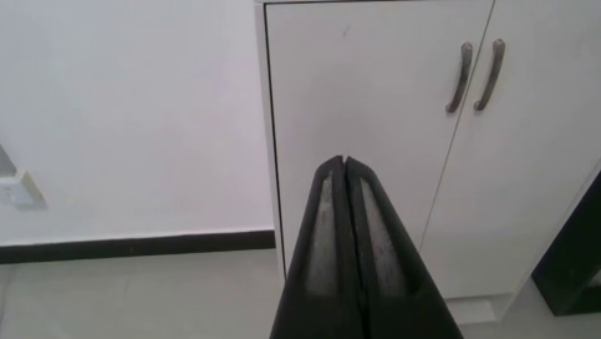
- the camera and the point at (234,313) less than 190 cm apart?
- Yes.
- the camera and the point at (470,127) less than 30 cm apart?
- No.
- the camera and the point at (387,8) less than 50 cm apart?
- Yes.
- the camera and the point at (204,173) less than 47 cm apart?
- No.
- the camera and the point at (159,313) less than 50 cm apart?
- No.
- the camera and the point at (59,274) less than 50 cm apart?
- No.
